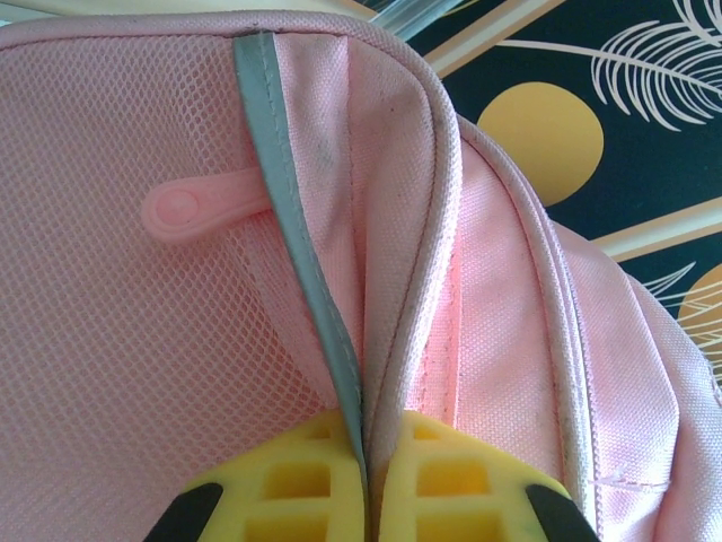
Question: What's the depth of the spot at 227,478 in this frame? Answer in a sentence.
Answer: It's 6.5 centimeters away.

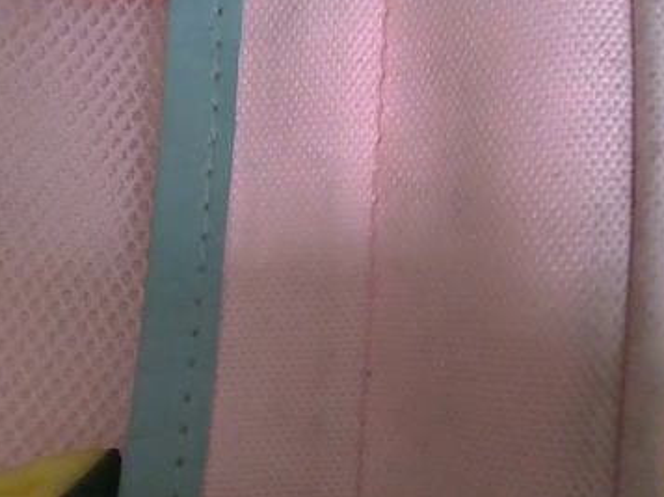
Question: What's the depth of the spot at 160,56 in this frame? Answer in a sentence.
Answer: It's 9.2 centimeters away.

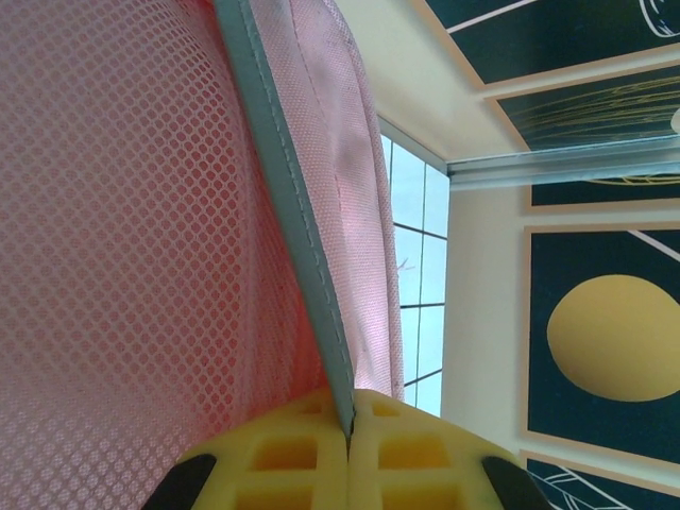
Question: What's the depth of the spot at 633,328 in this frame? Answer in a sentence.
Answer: It's 58.2 centimeters away.

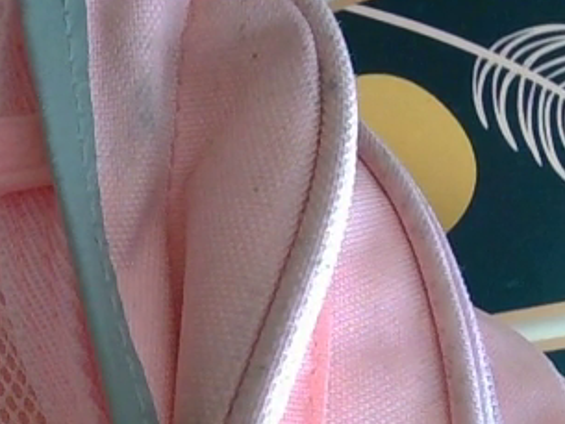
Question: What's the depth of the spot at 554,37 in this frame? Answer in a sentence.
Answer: It's 68.9 centimeters away.

